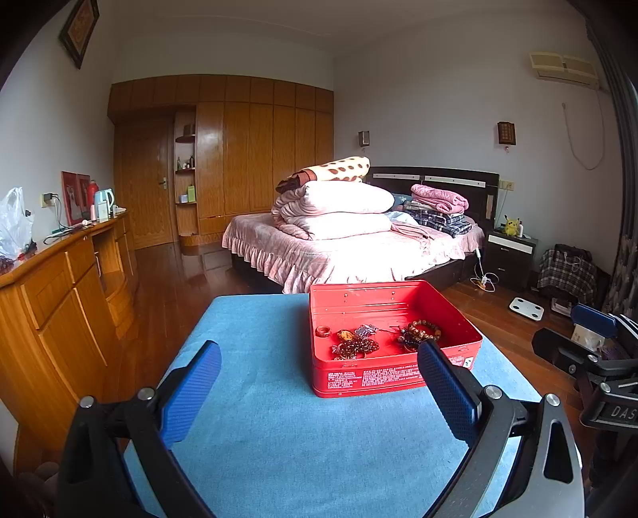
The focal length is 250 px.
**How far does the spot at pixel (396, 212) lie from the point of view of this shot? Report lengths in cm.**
180.7 centimetres

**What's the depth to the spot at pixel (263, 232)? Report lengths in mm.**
1626 millimetres

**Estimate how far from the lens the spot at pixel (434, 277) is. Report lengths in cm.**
157.0 centimetres

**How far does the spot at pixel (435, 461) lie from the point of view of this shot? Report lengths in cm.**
18.4 centimetres

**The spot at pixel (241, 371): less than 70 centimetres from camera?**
yes

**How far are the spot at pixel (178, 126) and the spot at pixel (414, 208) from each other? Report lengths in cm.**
331.4 centimetres

